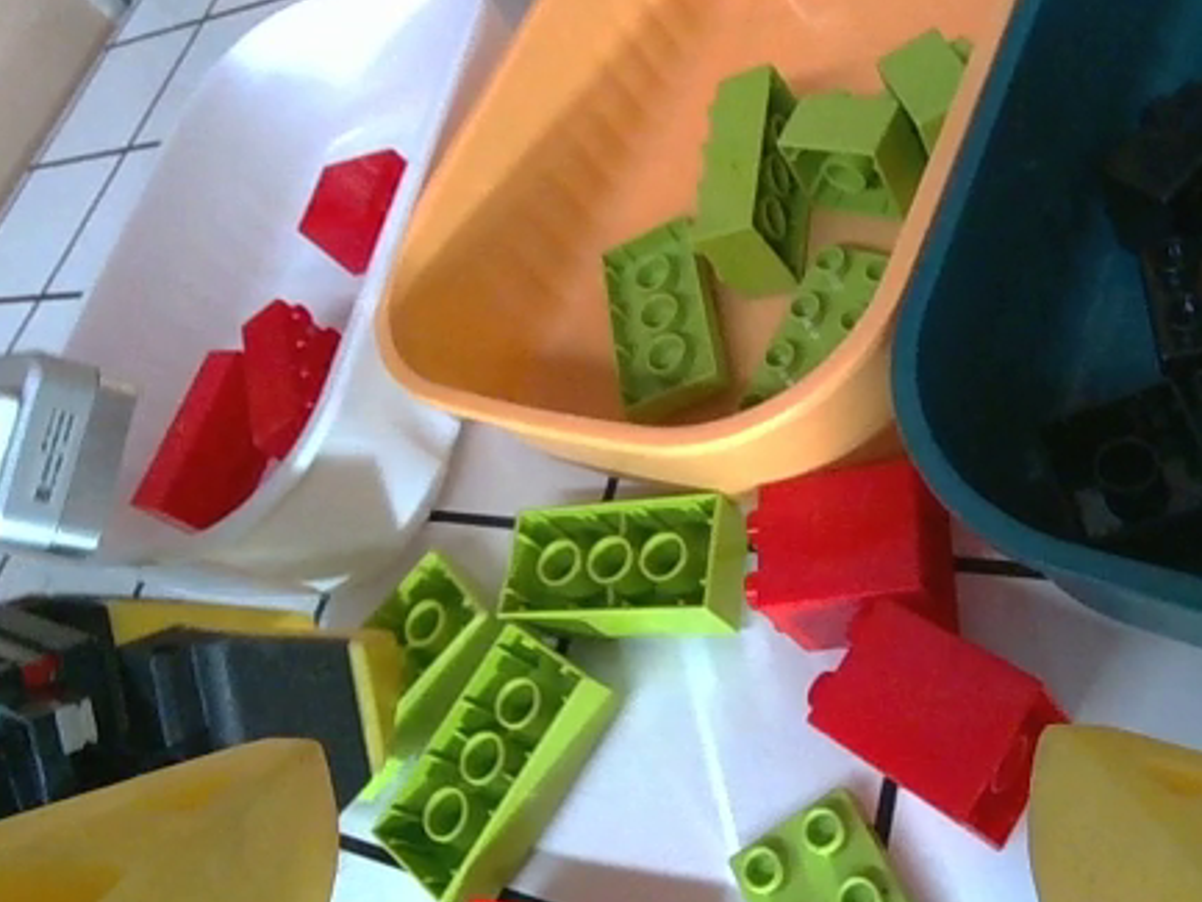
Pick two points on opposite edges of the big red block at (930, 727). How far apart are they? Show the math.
True size ≈ 3.1 cm
Edges: (897, 780), (982, 646)
Size in pixels = √((982 - 897)² + (780 - 646)²) = 159 px
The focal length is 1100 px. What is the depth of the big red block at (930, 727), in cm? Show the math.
Depth = focal length × true size / size in pixels = 1100 × 3.1 / 159 = 21.4 cm
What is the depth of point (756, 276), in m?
0.319
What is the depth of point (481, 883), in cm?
26.6
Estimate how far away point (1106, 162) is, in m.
0.262
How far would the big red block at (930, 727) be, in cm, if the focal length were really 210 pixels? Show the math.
Depth = focal length × true size / size in pixels = 210 × 3.1 / 159 = 4.1 cm
